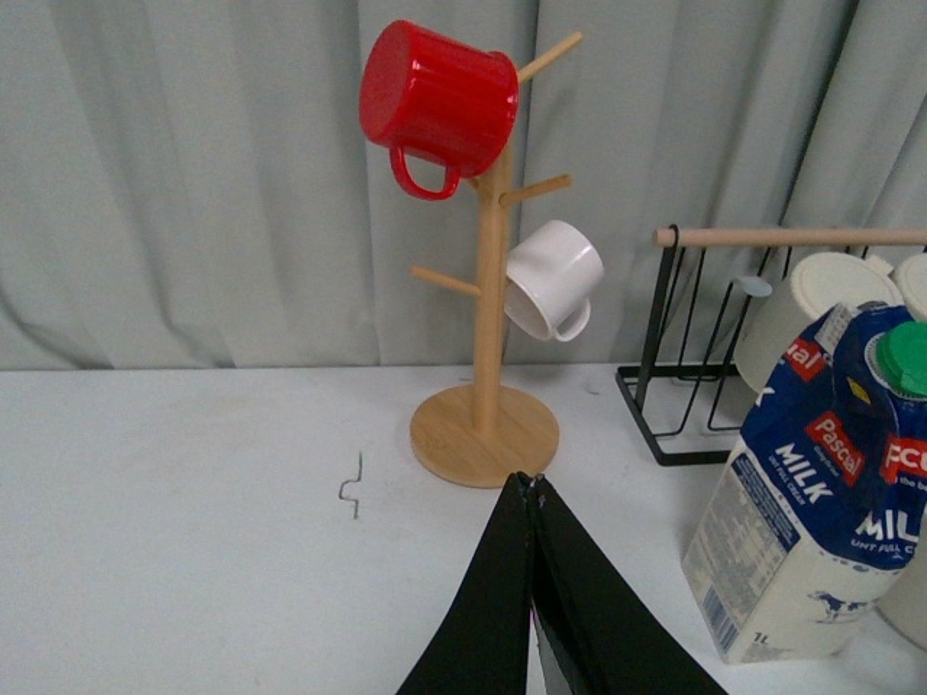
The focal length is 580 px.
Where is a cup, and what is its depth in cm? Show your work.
Pixel: (439, 97)
Endpoints: (406, 191), (457, 42)
Apparent size = √((457 − 406)² + (191 − 42)²) = 157 px
True size ≈ 8.1 cm
Distance from the camera = focal length × true size ÷ apparent size = 580 × 8.1 ÷ 157 = 29.9 cm
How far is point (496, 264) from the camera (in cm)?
39.7
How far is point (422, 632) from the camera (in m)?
0.343
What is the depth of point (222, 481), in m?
0.447
